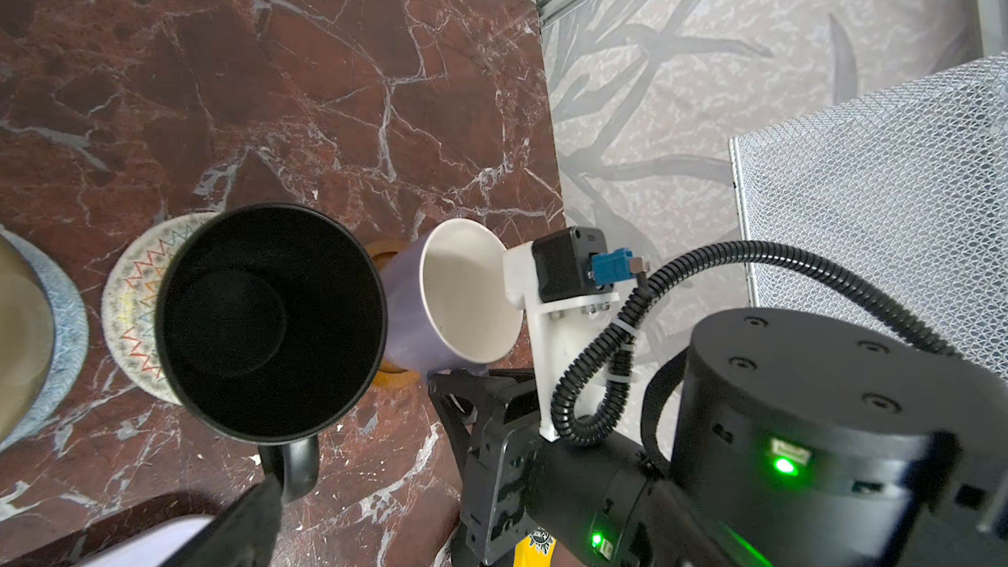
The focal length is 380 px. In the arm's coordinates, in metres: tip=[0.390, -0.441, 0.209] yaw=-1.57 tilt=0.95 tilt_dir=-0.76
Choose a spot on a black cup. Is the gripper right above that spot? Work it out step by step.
Black cup: at (268, 325)
Spot straight below the gripper: (302, 444)
Gap right in the image ≈ 0.010 m (measured in the arm's xy plane; from this camera angle, the point appears left of the landing spot)
Gap up in the image ≈ 0.052 m
Image right, in the arm's axes = (cos(yaw), sin(yaw)) = (cos(-1.57), sin(-1.57)) = (0.001, -1.000)
Image up, in the arm's axes = (-sin(yaw), cos(yaw)) = (1.000, 0.001)
Move = gap right * image right + gap up * image up = 0.010 * (0.001, -1.000) + 0.052 * (1.000, 0.001) = (0.052, -0.010) m
Target = tip + move = (0.390, -0.441) + (0.052, -0.010) = (0.442, -0.451) m
Distance to move = sqrt(0.052^2 + (-0.010)^2) = 0.053 m
Lined up (within 0.02 m)? 0.053 >= 0.02, so no
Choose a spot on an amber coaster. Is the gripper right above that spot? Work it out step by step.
Amber coaster: at (392, 380)
Spot straight below the gripper: (302, 444)
Gap right in the image ≈ 0.103 m
Gap up in the image ≈ 0.016 m
Image right, in the arm's axes = (cos(yaw), sin(yaw)) = (cos(-1.57), sin(-1.57)) = (0.001, -1.000)
Image up, in the arm's axes = (-sin(yaw), cos(yaw)) = (1.000, 0.001)
Move = gap right * image right + gap up * image up = 0.103 * (0.001, -1.000) + 0.016 * (1.000, 0.001) = (0.016, -0.103) m
Target = tip + move = (0.390, -0.441) + (0.016, -0.103) = (0.406, -0.544) m
Distance to move = sqrt(0.016^2 + (-0.103)^2) = 0.104 m
Lined up (within 0.02 m)? 0.104 >= 0.02, so no
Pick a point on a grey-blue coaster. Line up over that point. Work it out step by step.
Grey-blue coaster: at (68, 325)
Spot straight below the gripper: (302, 444)
Gap right in the image ≈ -0.077 m
Gap up in the image ≈ 0.048 m
Image right, in the arm's axes = (cos(yaw), sin(yaw)) = (cos(-1.57), sin(-1.57)) = (0.001, -1.000)
Image up, in the arm's axes = (-sin(yaw), cos(yaw)) = (1.000, 0.001)
Move = gap right * image right + gap up * image up = -0.077 * (0.001, -1.000) + 0.048 * (1.000, 0.001) = (0.048, 0.077) m
Target = tip + move = (0.390, -0.441) + (0.048, 0.077) = (0.438, -0.364) m
Distance to move = sqrt(0.048^2 + 0.077^2) = 0.091 m
Already lined up (within 0.02 m)? 0.091 >= 0.02, so no
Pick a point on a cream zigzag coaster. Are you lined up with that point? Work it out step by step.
Cream zigzag coaster: at (134, 314)
Spot straight below the gripper: (302, 444)
Gap right in the image ≈ -0.053 m
Gap up in the image ≈ 0.055 m
Image right, in the arm's axes = (cos(yaw), sin(yaw)) = (cos(-1.57), sin(-1.57)) = (0.001, -1.000)
Image up, in the arm's axes = (-sin(yaw), cos(yaw)) = (1.000, 0.001)
Move = gap right * image right + gap up * image up = -0.053 * (0.001, -1.000) + 0.055 * (1.000, 0.001) = (0.055, 0.053) m
Target = tip + move = (0.390, -0.441) + (0.055, 0.053) = (0.445, -0.388) m
Distance to move = sqrt(0.055^2 + 0.053^2) = 0.076 m
Lined up (within 0.02 m)? 0.076 >= 0.02, so no
